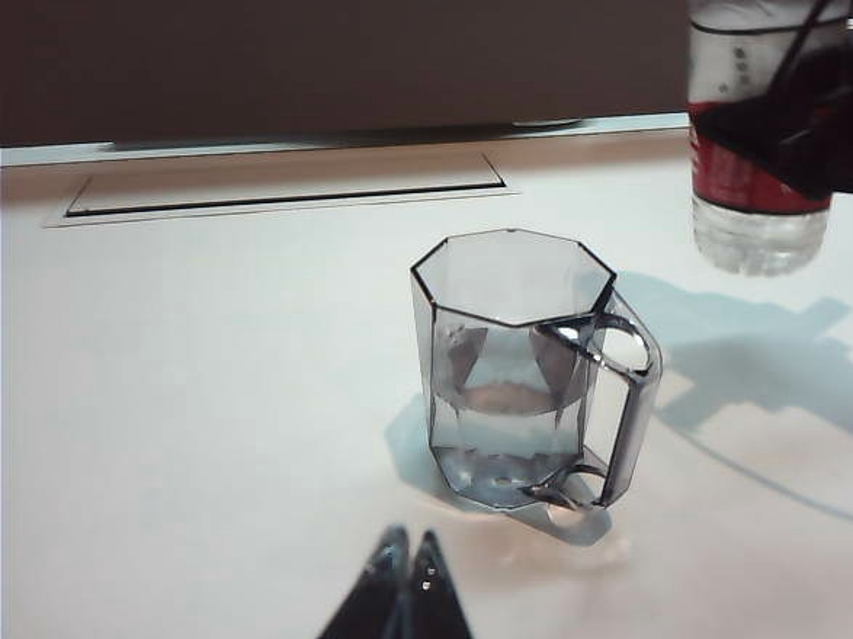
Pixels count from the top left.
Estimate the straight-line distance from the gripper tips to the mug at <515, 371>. Distance is 6.3 in.
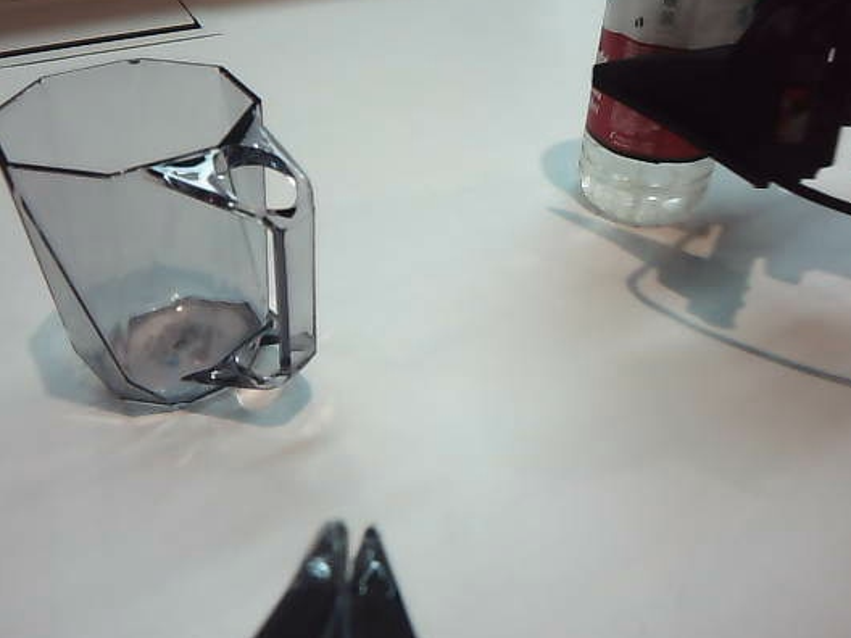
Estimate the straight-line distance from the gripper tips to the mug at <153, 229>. Distance is 6.1 in.
